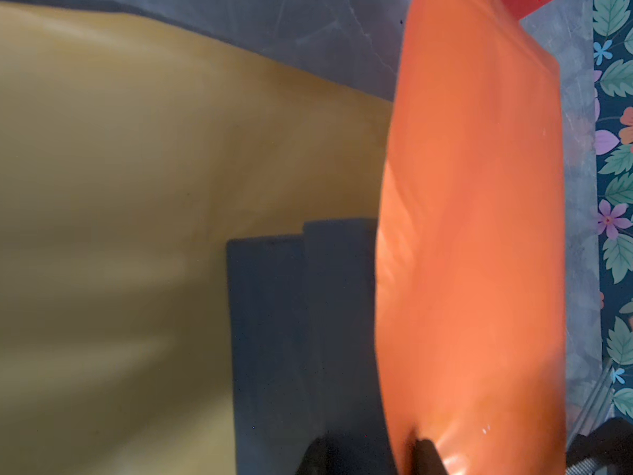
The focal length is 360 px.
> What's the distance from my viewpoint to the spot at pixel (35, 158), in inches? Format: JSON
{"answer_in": 4}
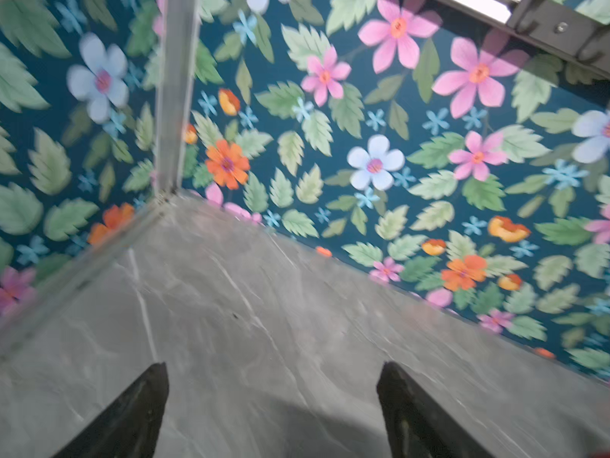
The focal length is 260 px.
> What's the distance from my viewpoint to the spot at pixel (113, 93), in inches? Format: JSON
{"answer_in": 12}
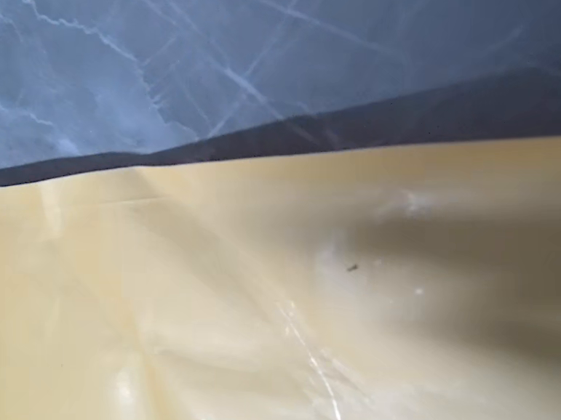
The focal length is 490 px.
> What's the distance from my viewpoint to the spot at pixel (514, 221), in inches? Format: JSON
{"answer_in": 5}
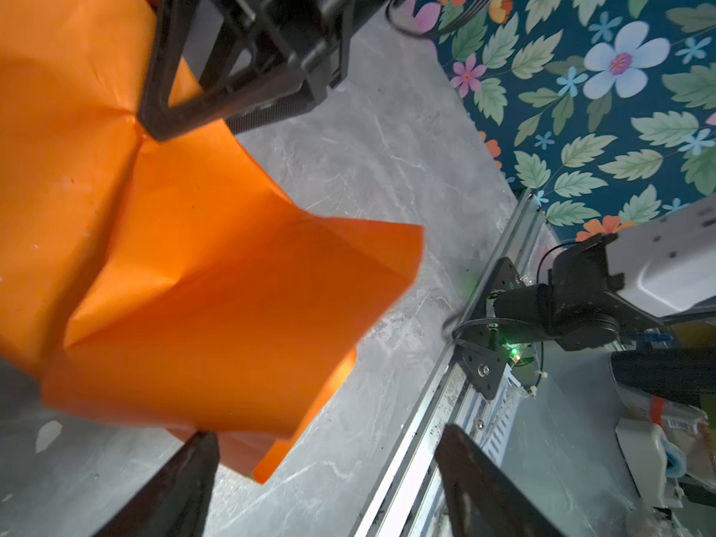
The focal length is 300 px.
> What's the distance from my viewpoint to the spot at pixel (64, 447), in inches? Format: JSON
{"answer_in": 5}
